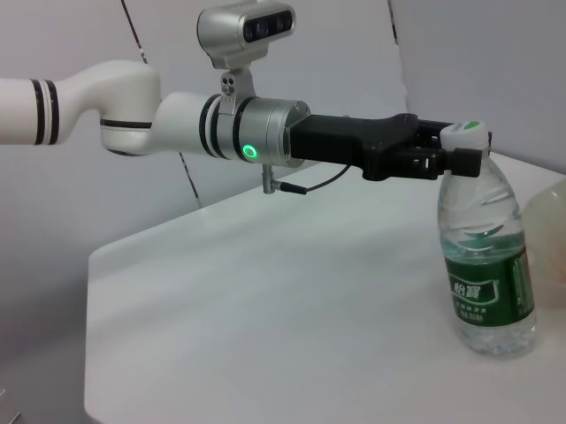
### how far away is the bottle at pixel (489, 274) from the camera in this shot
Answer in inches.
approx. 15.4 inches

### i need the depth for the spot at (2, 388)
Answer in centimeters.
approx. 88.5 centimeters

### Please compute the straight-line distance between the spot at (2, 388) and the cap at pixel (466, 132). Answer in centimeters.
approx. 85.7 centimeters

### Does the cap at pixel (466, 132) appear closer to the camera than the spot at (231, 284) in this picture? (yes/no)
yes

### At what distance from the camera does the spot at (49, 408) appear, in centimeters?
approx. 92.7 centimeters

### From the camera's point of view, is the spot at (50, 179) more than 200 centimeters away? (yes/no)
no

